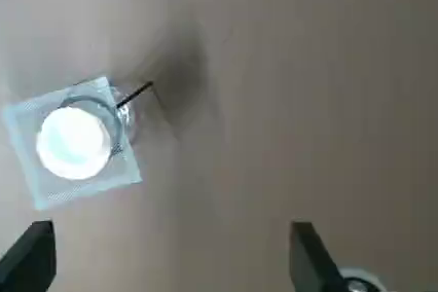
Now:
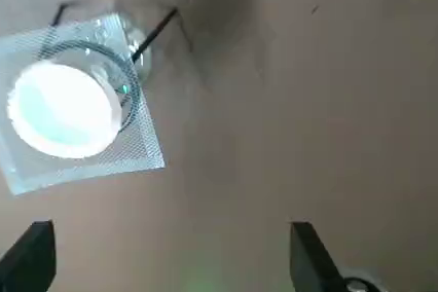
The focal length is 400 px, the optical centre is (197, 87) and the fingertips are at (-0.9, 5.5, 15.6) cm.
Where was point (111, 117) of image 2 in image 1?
[103, 145]
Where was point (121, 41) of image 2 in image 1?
[108, 93]
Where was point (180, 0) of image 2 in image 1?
[154, 76]
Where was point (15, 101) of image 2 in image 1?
[42, 137]
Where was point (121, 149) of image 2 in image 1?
[112, 169]
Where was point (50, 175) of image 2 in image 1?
[64, 193]
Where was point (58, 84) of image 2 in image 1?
[70, 123]
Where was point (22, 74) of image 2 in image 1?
[47, 119]
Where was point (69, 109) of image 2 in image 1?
[76, 140]
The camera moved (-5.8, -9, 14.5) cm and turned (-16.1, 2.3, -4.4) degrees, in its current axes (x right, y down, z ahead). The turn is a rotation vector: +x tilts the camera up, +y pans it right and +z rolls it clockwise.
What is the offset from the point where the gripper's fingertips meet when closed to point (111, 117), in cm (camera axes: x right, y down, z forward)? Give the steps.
In image 1: (103, 145)
Lens distortion: small
Without the rotation = (103, 145) rotated by (16.1, -2.3, 4.4) degrees = (86, 24)
Disparity in y = 24 - 117 = -93 px
Pixels from centre = 24 - 87 = -63 px
Depth = (focal length × move down - pixels from centre × move ahead) / disparity = (400 × (-9) - (-63) × 14.5) / (-93) = (-3600 - (-913.5)) / (-93) = -2686.5 / (-93) = 28.9 cm
Right of the camera = (x - centre x) × depth / focal length = (111 - 197) × 28.9 / 400 = -6.2 cm
Down from the camera = (y - centre y) × depth / focal length = (117 - 87) × 28.9 / 400 = 2.2 cm
From the fingertips = (right, down, depth) - fingertips = (-6.2, 2.2, 28.9) - (-0.9, 5.5, 15.6) = (-5.3, -3.3, 13.3) cm
Between the fingers? no
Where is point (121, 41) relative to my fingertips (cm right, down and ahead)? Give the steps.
In image 1: (108, 93)
Lens distortion: small
Without the rotation = (108, 93) rotated by (16.1, -2.3, 4.4) degrees = (91, -30)
Disparity in y = -30 - 41 = -71 px
Pixels from centre = -30 - 87 = -117 px
Depth = (focal length × move down - pixels from centre × move ahead) / disparity = (400 × (-9) - (-117) × 14.5) / (-71) = (-3600 - (-1696.5)) / (-71) = -1903.5 / (-71) = 26.8 cm
Right of the camera = (x - centre x) × depth / focal length = (121 - 197) × 26.8 / 400 = -5.1 cm
Down from the camera = (y - centre y) × depth / focal length = (41 - 87) × 26.8 / 400 = -3.1 cm
From the fingertips = (right, down, depth) - fingertips = (-5.1, -3.1, 26.8) - (-0.9, 5.5, 15.6) = (-4.2, -8.6, 11.2) cm
Between the fingers? no
